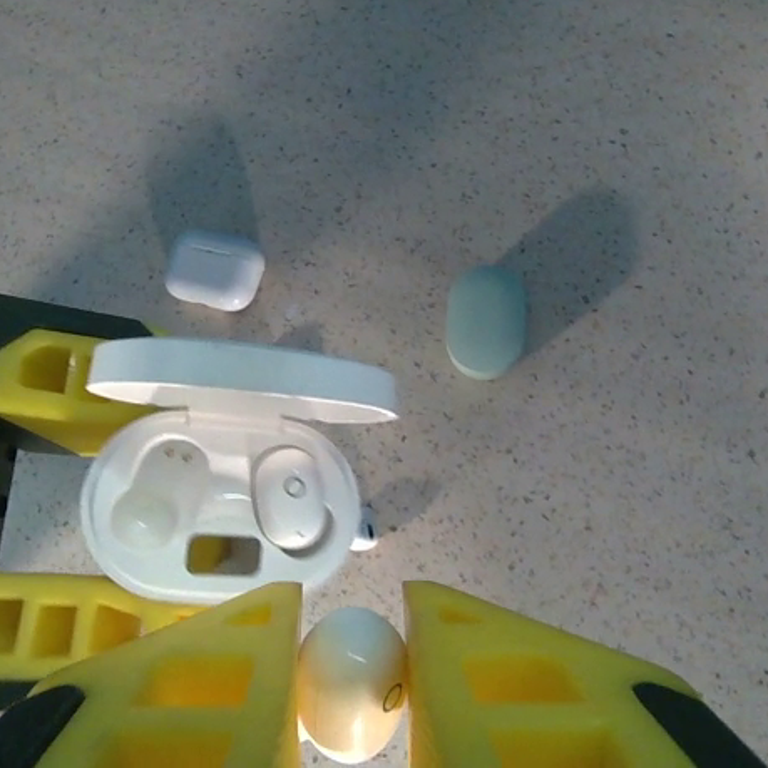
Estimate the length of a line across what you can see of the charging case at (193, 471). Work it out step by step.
Actual size: about 5.6 cm
Opposite edges: (90, 465), (354, 481)
Apparent size = sqrt((354 - 90)^2 + (481 - 465)^2) = 264 px
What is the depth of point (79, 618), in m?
0.134
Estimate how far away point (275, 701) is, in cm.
6.1
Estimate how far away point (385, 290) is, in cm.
38.2
